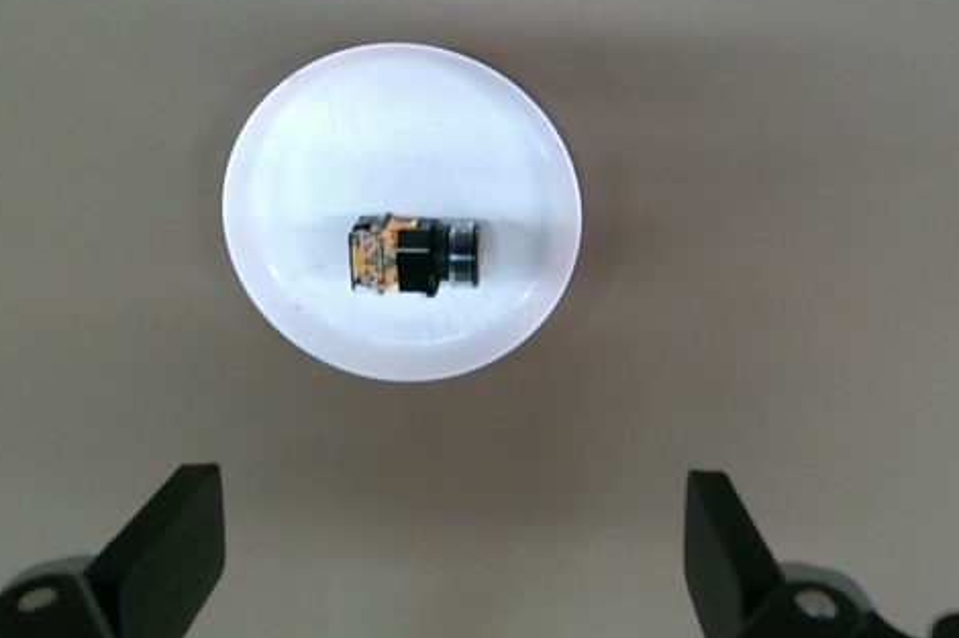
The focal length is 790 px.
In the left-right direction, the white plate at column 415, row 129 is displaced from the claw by 3.8 cm left.
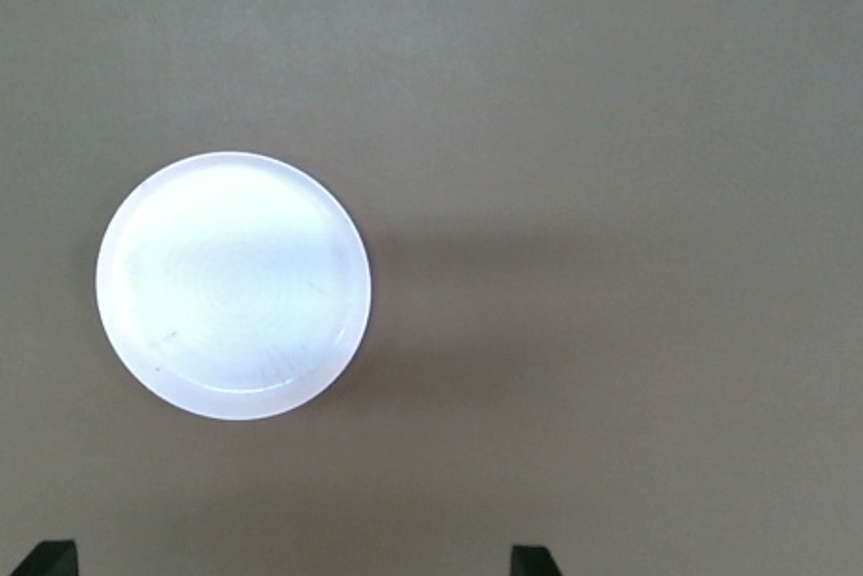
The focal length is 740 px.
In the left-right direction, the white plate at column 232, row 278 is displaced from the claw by 6.6 cm left.
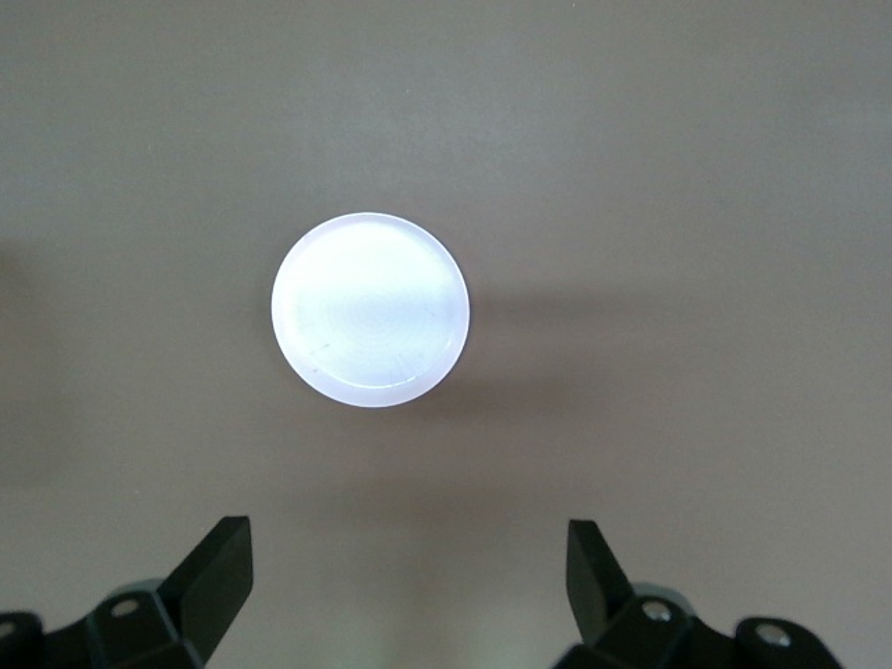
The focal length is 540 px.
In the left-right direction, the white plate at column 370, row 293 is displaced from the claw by 6.2 cm left.
